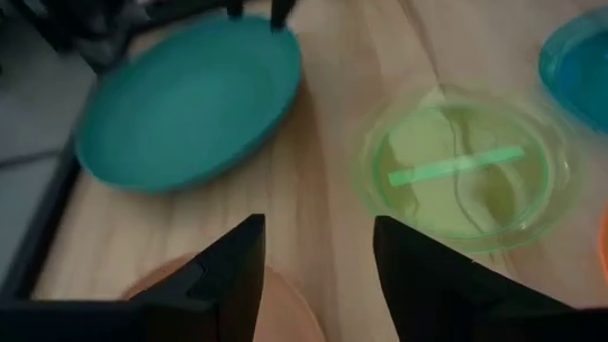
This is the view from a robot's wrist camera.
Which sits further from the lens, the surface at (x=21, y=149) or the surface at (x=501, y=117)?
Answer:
The surface at (x=21, y=149)
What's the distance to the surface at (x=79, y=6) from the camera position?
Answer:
102.4 inches
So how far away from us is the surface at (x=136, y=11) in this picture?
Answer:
22.6 inches
